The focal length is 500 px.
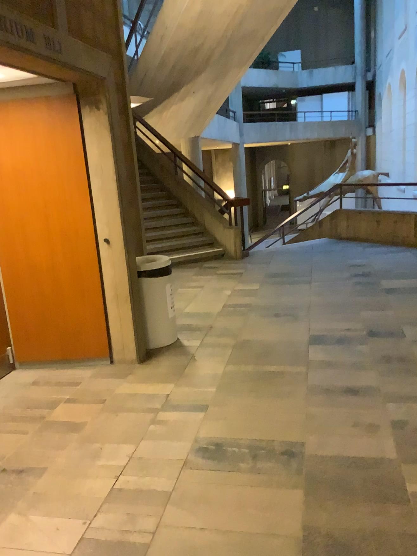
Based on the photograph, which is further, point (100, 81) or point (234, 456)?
point (100, 81)

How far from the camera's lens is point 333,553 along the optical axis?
1915 millimetres

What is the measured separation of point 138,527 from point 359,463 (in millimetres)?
1087

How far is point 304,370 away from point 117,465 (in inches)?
60.4

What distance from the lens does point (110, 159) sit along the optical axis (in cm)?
361

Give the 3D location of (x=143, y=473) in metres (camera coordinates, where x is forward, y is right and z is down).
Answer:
(2.50, -0.32, 0.97)

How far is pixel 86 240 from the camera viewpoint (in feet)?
12.4

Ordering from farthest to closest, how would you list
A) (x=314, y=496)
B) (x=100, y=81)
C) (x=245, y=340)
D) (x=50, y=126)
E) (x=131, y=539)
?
1. (x=245, y=340)
2. (x=50, y=126)
3. (x=100, y=81)
4. (x=314, y=496)
5. (x=131, y=539)

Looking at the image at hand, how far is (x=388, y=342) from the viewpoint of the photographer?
391 centimetres

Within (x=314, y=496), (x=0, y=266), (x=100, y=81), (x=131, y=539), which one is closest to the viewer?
(x=131, y=539)

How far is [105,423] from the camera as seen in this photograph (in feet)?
9.93

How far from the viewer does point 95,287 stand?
3.85 metres

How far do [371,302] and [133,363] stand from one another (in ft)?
7.91

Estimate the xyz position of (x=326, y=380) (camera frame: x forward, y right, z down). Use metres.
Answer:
(3.37, 0.79, 0.68)

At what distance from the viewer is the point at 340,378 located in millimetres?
3389

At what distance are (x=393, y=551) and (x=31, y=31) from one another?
115 inches

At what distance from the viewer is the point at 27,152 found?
364cm

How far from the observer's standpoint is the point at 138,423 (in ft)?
9.83

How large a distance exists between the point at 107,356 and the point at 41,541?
6.39ft

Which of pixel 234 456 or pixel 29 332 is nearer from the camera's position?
pixel 234 456

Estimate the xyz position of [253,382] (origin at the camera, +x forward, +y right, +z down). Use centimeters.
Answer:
(342, 30, 71)

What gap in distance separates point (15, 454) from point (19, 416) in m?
0.46
